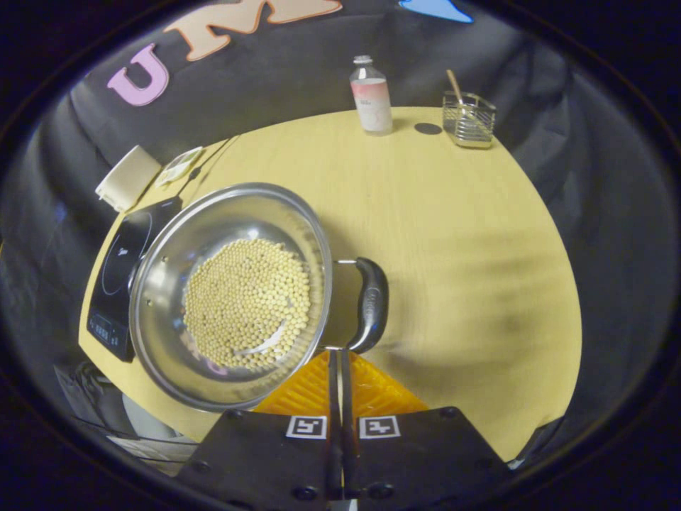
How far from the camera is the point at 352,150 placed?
0.365m

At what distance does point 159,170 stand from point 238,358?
0.786 m

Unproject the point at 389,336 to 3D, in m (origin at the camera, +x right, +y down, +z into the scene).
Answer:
(0.048, 0.090, 0.206)

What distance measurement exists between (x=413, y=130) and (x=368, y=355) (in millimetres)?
440

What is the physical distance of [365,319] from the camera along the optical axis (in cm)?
14.6

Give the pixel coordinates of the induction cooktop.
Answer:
[121, 284]

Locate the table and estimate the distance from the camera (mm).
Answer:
[451, 234], 247 mm

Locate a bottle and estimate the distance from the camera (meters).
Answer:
(369, 96), 0.290 meters

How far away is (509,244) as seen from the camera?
222mm

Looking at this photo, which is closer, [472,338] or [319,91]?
[472,338]

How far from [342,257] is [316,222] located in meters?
0.084

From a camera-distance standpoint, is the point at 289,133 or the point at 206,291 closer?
the point at 206,291

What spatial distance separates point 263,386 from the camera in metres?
0.174

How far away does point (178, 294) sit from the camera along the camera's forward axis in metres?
0.258

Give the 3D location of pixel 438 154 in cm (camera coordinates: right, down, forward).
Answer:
(16.3, -19.3, 32.2)

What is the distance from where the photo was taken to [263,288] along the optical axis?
25.1 cm

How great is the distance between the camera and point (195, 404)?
5.45 inches

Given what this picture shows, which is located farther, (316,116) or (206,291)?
(316,116)

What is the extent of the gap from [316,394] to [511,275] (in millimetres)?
242

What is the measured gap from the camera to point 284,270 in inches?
9.99
